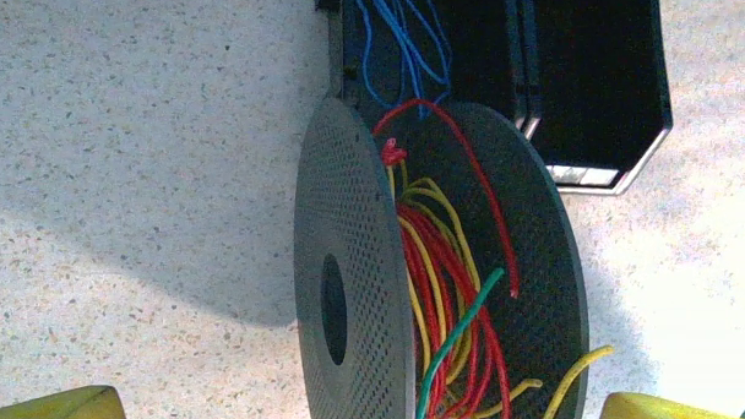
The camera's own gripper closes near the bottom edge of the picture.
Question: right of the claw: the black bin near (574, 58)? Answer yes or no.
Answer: yes

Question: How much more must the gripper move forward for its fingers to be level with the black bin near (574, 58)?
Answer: 37.5 centimeters

